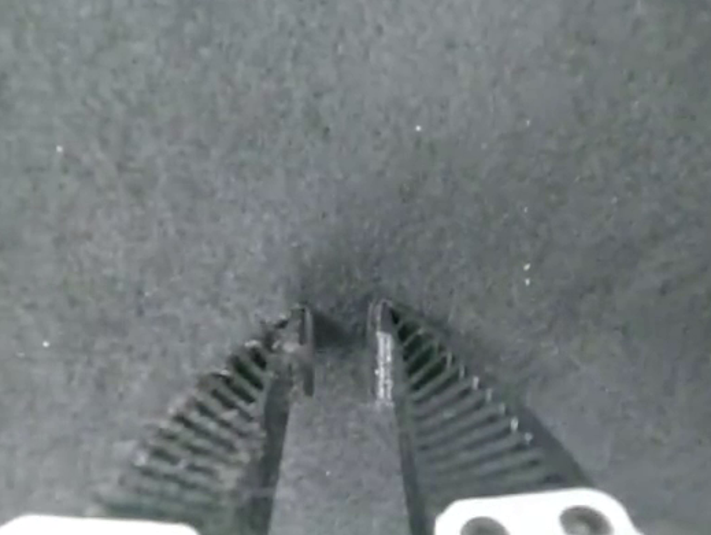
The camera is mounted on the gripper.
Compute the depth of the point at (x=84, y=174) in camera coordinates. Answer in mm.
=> About 111 mm.
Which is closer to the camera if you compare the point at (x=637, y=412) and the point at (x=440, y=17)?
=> The point at (x=440, y=17).
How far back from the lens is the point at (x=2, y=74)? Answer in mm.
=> About 105 mm.
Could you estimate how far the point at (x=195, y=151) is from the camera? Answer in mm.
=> About 110 mm.
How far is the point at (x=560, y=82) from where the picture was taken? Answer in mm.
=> About 107 mm.
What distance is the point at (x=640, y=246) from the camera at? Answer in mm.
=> About 118 mm.
